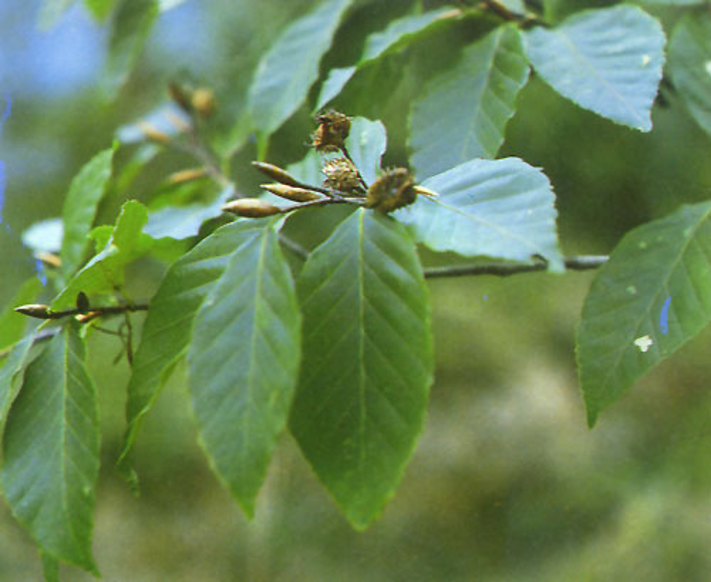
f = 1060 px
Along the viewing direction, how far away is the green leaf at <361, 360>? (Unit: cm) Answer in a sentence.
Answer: Along the camera's viewing axis, the green leaf at <361, 360> is 29.8 cm out.
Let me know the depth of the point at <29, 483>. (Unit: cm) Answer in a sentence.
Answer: The point at <29, 483> is at a depth of 32.7 cm.
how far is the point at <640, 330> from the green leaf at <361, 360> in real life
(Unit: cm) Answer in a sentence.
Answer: The green leaf at <361, 360> and the point at <640, 330> are 11.1 cm apart.
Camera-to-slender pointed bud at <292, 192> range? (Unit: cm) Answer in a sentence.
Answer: The distance from the camera to the slender pointed bud at <292, 192> is 32.0 cm.
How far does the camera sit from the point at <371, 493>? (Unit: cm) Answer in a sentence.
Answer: Measured from the camera, the point at <371, 493> is 28.8 cm away.
